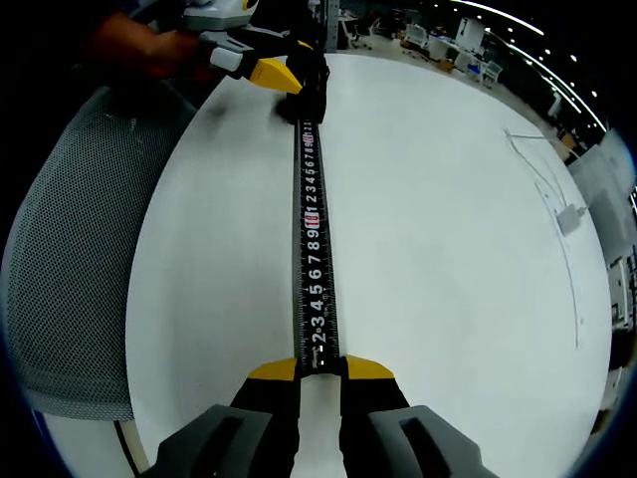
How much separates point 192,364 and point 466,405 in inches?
8.23

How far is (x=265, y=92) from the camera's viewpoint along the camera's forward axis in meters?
0.223

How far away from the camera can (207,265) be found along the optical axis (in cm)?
14.0

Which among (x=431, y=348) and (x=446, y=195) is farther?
(x=446, y=195)

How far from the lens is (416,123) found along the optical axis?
0.200 meters

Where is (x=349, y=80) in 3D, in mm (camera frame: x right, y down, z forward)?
(43, -262, 237)

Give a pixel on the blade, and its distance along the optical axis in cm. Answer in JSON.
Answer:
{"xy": [317, 270], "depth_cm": 12.5}

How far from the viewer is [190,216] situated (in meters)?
0.155

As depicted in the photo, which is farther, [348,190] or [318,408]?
[348,190]

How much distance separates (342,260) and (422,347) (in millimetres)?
83

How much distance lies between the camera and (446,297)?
5.24 inches

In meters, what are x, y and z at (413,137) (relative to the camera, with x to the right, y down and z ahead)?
(0.101, -0.126, 0.190)

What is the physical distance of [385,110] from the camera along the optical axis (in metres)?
0.207

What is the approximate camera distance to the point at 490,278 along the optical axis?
137 mm

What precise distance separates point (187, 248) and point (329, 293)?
11.8 centimetres

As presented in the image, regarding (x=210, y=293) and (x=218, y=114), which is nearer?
(x=210, y=293)

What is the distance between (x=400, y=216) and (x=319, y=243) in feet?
0.228

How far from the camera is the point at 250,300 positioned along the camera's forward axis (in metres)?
0.133
